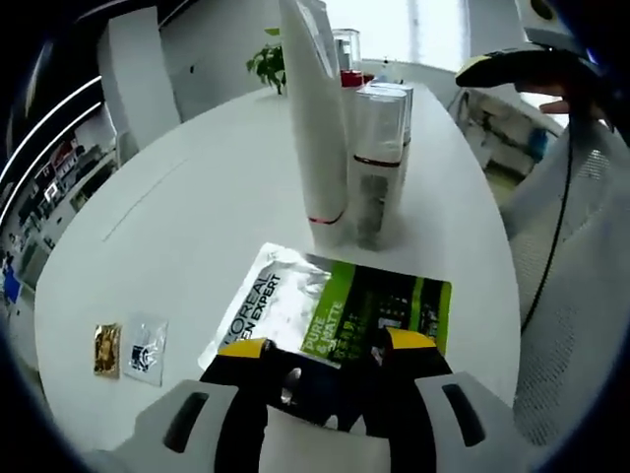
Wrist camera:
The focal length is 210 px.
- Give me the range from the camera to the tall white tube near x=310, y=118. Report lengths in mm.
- I'd estimate 96mm.
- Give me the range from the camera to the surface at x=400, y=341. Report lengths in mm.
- I'd estimate 85mm.
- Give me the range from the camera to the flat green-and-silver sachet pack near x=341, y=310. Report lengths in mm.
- I'd estimate 136mm.
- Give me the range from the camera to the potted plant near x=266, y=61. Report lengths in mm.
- I'd estimate 624mm.
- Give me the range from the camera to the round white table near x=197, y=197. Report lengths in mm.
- I'd estimate 257mm.
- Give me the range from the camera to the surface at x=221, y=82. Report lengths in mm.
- I'd estimate 2036mm.
